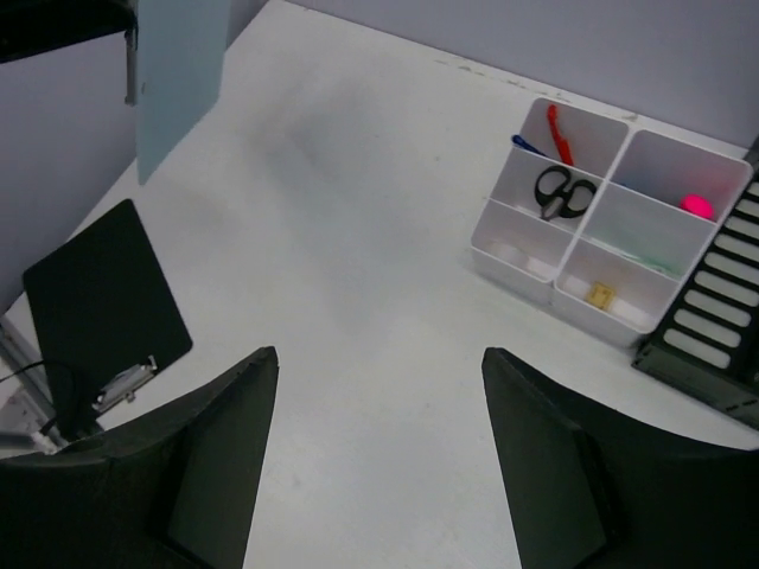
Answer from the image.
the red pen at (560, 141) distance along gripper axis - 327 millimetres
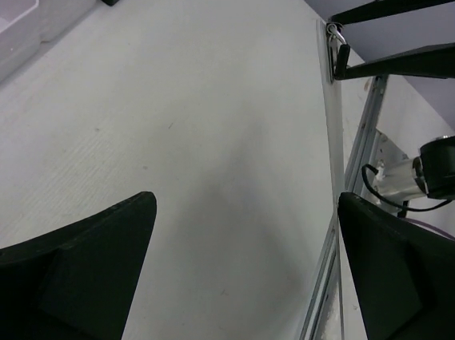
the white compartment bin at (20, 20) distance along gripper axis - 177 millimetres
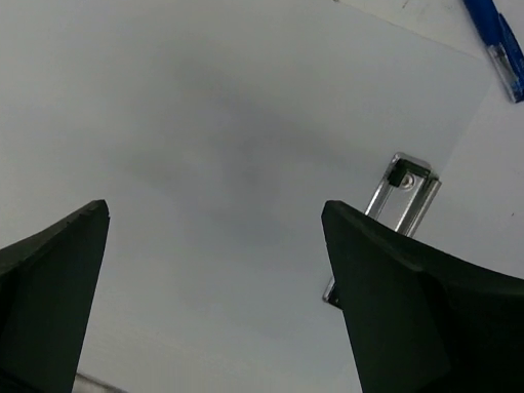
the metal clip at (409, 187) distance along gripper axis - 48 millimetres
